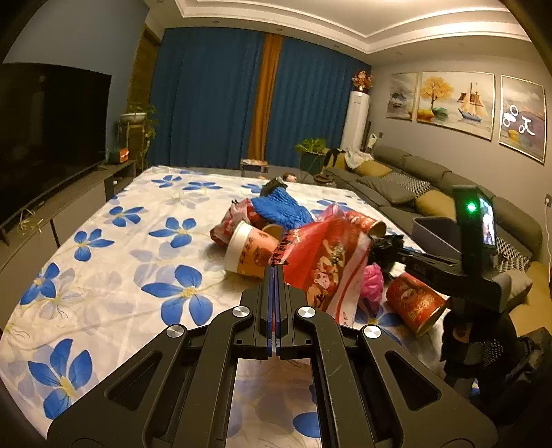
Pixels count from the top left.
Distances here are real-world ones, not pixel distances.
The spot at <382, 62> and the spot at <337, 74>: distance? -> Around 0.883 meters, point to point.
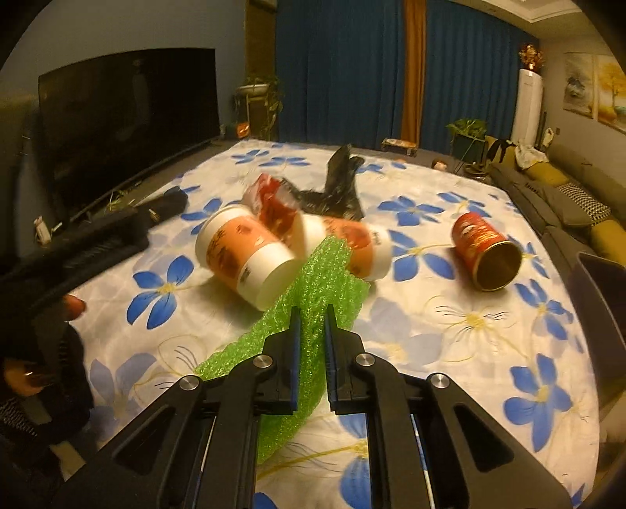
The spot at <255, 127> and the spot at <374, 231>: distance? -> Around 2.350 meters, point to point.
